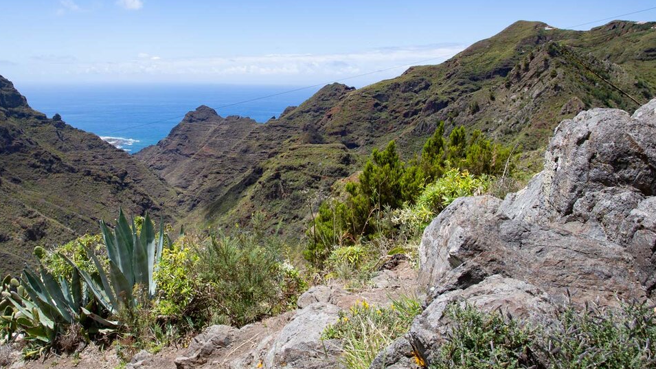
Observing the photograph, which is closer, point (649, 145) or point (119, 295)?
point (649, 145)

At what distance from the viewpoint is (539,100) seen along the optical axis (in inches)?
2204

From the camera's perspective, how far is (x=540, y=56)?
67580mm

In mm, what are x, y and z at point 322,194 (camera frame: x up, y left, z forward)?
(-356, 267, 16821)

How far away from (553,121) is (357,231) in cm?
4516

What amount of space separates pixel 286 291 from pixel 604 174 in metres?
3.56

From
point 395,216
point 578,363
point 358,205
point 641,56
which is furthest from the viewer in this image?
point 641,56

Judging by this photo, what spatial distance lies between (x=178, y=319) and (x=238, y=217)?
62.1 m

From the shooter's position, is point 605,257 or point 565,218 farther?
point 565,218

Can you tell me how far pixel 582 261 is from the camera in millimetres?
3058

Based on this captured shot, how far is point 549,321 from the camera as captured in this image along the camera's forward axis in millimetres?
2286

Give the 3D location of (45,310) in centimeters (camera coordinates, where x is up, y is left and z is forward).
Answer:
(-159, 357, 546)

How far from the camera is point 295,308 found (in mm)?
5251

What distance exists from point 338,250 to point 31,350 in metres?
3.99

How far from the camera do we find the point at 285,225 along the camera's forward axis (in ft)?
178

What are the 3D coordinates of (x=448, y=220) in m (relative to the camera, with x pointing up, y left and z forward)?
(-0.31, -1.03, 4.12)

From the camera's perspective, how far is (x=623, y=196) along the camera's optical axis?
3.33 m

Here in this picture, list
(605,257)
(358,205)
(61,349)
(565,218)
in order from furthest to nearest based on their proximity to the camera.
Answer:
(358,205) > (61,349) > (565,218) > (605,257)

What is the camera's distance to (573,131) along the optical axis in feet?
12.6

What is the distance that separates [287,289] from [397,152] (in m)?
7.49

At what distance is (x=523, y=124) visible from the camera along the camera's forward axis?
53899 mm

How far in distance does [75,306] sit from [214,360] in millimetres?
2333

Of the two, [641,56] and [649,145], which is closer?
[649,145]
